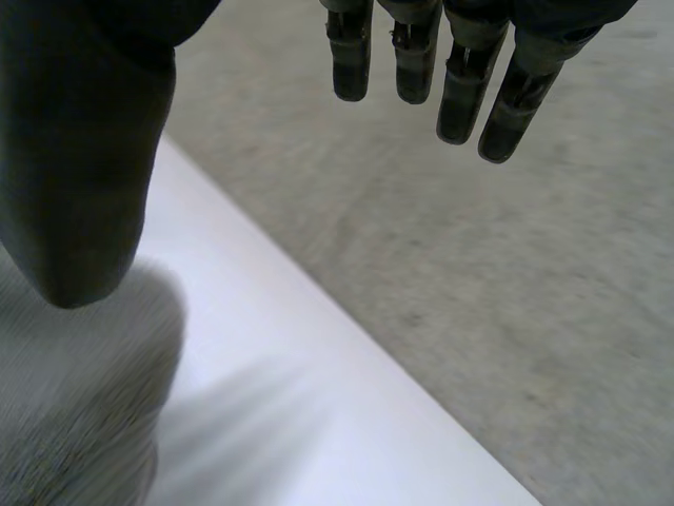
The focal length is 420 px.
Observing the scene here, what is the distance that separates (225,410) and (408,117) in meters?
0.50

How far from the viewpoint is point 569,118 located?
57.4cm

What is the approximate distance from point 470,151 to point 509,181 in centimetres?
7.3

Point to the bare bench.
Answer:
(316,422)

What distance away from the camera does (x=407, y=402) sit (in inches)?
23.39

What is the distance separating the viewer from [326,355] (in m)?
0.56

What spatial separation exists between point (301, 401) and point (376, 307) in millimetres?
267

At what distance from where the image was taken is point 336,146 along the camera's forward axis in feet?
2.32

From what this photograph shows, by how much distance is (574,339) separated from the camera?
58.2cm

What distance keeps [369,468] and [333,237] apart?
1.239 ft

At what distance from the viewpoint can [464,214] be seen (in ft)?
2.07

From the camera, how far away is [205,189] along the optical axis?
0.75 meters

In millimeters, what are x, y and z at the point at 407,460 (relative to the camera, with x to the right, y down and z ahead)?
(87, 248, 486)

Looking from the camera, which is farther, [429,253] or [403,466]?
[429,253]

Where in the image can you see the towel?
(75, 411)

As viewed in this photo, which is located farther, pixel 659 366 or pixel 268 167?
pixel 268 167

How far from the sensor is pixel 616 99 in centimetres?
55.2

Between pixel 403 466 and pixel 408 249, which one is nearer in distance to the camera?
pixel 403 466

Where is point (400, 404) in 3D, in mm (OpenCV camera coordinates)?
(94, 215, 577)
